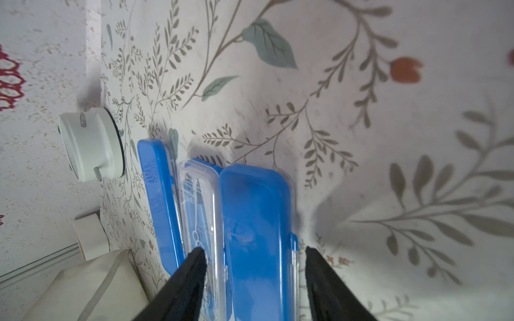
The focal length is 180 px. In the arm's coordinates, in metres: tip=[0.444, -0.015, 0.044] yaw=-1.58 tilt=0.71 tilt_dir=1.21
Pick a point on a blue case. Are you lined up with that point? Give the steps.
Blue case: pixel (256, 205)
Where the gripper would land, going straight down: (269, 247)
Offset right in the picture ≈ -0.009 m
Offset up in the picture ≈ 0.022 m
Picture right, in the arm's axes = (cos(yaw), sin(yaw)) = (cos(-1.58), sin(-1.58)) = (-0.009, -1.000)
Picture up, in the arm's axes = (-sin(yaw), cos(yaw)) = (1.000, -0.009)
Move = offset right × picture right + offset up × picture up = -0.009 × (-0.009, -1.000) + 0.022 × (1.000, -0.009) = (0.022, 0.009) m
New position = tip + move = (0.444, -0.015) + (0.022, 0.009) = (0.466, -0.006) m
Length of the move = √(0.022² + 0.009²) = 0.024 m
Lined up (within 0.02 m)? 0.024 ≥ 0.02, so no
